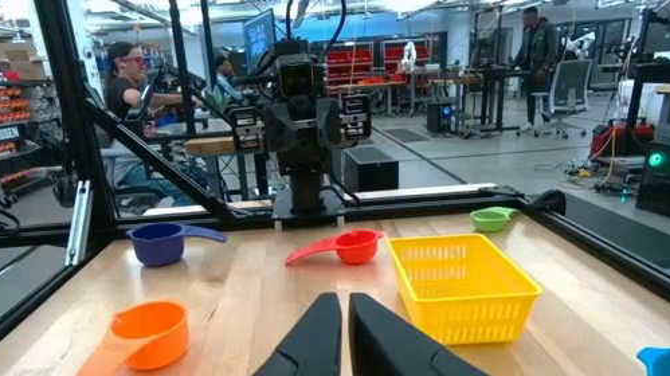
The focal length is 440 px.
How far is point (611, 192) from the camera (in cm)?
396.9
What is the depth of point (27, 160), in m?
0.862
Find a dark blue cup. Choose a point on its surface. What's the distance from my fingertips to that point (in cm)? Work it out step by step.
Where the fingertips would meet: pixel (349, 316), depth ≈ 10.9 cm
Dark blue cup: pixel (155, 250), depth ≈ 62.4 cm
Forward = object depth − fingertip depth = 62.4 − 10.9 = 51.5 cm
Right of the fingertips ≈ -22.7 cm
Down from the fingertips ≈ -0.6 cm
Straight-line distance = √(forward² + right² + down²) = √(51.5² + (-22.7)² + (-0.6)²) = 56.3 cm
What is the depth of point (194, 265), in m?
0.623
